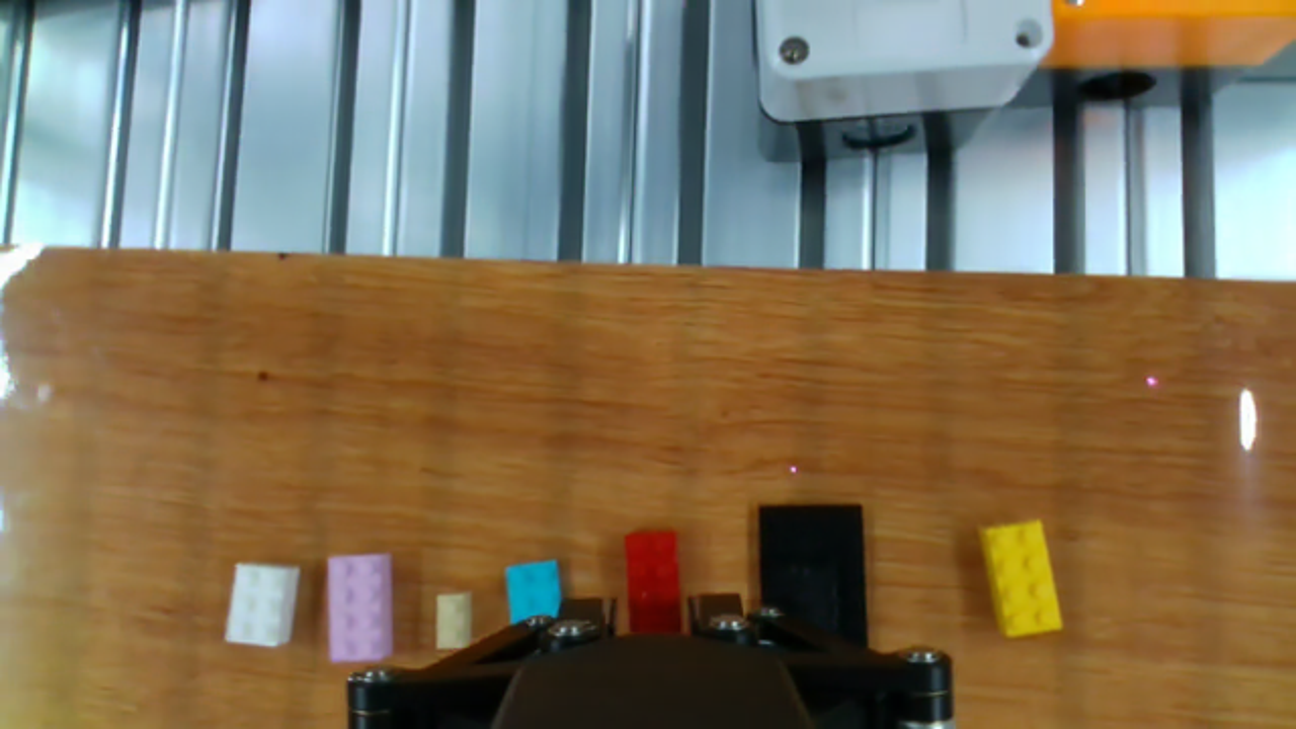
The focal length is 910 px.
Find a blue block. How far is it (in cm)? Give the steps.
Pixel: (533, 578)
Endpoints: (510, 594), (560, 588)
Size in pixels = √((560 − 510)² + (594 − 588)²) = 50 px
Physical size ≈ 1.6 cm
Distance = focal length × physical size ÷ size in pixels = 910 × 1.6 ÷ 50 = 29.1 cm
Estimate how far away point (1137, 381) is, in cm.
28.6
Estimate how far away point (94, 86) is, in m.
0.322
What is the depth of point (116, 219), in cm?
31.7
